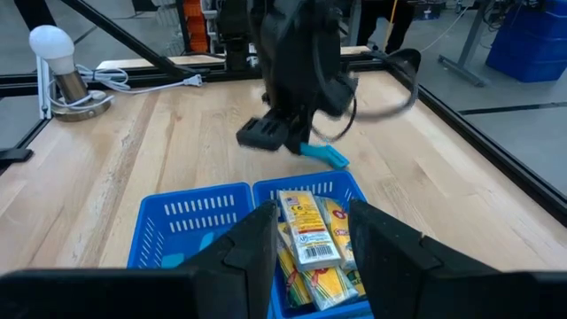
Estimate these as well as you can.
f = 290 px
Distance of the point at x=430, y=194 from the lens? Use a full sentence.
The camera is separated from the point at x=430, y=194 by 15.1 inches.
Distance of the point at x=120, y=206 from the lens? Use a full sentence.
The camera is separated from the point at x=120, y=206 by 14.6 inches.
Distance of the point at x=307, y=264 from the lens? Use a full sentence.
The camera is separated from the point at x=307, y=264 by 9.7 inches.
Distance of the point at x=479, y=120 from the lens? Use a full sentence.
The camera is separated from the point at x=479, y=120 by 84.8 inches.
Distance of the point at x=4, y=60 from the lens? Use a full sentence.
The camera is separated from the point at x=4, y=60 by 108.7 inches.
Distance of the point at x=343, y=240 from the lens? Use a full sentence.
The camera is separated from the point at x=343, y=240 by 10.8 inches.
